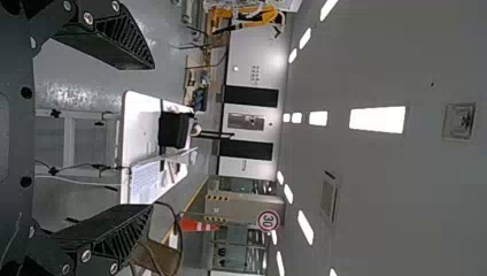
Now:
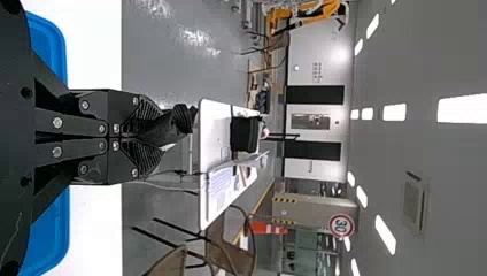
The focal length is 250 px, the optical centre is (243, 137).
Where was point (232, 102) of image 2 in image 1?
[164, 97]
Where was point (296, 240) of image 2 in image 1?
[228, 237]
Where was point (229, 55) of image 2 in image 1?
[165, 48]
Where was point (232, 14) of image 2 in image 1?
[172, 6]
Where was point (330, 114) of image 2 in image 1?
[264, 116]
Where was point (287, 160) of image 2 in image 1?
[222, 158]
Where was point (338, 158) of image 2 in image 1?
[270, 157]
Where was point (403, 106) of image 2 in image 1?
[325, 113]
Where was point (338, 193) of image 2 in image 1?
[269, 191]
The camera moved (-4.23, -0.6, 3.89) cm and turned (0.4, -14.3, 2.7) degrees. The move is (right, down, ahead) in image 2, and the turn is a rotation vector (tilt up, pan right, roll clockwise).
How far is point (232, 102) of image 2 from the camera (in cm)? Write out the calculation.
Match in image 1: (164, 97)
Lens distortion: small
With the camera's turn undone = (164, 97) rotated by (-0.4, 14.3, -2.7) degrees = (227, 103)
Parallax in x = 227 - 232 = -5 px, too small to triangulate
Depth by eye ≈ 381.0 cm
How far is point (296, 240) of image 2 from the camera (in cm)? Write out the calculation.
Match in image 1: (228, 237)
Lens distortion: small
With the camera's turn undone = (228, 237) rotated by (-0.4, 14.3, -2.7) degrees = (296, 240)
Parallax in x = 296 - 296 = 0 px, too small to triangulate
Depth by eye ≈ 1007.7 cm
